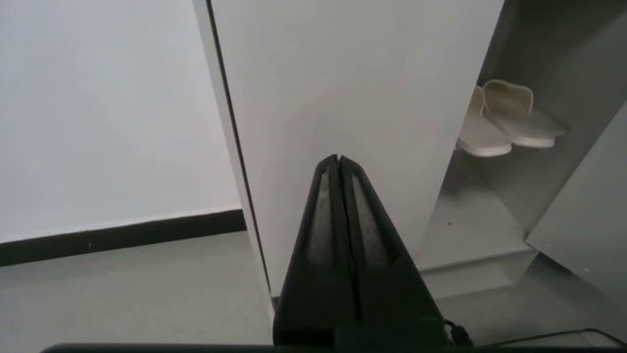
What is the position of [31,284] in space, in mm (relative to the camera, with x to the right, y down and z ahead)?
(-621, 228, 710)

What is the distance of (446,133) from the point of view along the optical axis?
351 mm

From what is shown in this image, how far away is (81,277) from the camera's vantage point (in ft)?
2.356

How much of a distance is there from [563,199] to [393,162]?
34.4cm

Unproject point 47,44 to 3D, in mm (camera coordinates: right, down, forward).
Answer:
(-396, -206, 479)

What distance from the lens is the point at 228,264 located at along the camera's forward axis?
2.420 ft

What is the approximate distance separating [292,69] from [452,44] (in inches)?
5.69

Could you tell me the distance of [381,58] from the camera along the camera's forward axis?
0.278 metres

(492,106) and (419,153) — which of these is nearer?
(419,153)

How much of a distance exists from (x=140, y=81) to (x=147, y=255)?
41.9 centimetres

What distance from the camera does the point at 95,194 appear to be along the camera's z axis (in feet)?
2.188

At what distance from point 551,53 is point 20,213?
104.0 centimetres

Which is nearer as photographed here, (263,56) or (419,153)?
(263,56)

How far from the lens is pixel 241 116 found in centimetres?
28.3

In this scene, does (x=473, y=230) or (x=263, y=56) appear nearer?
(x=263, y=56)

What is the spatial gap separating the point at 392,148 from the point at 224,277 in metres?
0.523

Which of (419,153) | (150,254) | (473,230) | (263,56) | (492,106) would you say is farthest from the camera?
(150,254)

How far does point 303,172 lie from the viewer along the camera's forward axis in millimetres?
341

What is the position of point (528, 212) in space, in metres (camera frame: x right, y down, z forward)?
(0.409, 0.058, 0.601)

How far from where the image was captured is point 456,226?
2.062 feet

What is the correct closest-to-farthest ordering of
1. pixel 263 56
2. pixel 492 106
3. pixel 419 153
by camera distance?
1. pixel 263 56
2. pixel 419 153
3. pixel 492 106

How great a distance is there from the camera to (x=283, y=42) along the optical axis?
25.2cm

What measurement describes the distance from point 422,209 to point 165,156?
1.621ft
